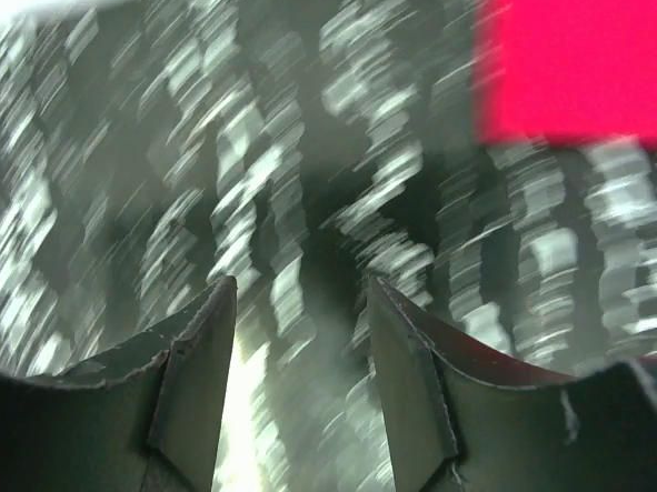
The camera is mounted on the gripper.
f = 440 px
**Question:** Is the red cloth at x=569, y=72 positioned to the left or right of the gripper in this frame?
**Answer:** Right.

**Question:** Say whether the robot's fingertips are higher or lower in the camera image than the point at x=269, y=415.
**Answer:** Higher.

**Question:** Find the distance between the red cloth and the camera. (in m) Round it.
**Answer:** 0.31 m.

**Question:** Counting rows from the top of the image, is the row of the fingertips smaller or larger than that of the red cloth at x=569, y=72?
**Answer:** Larger.

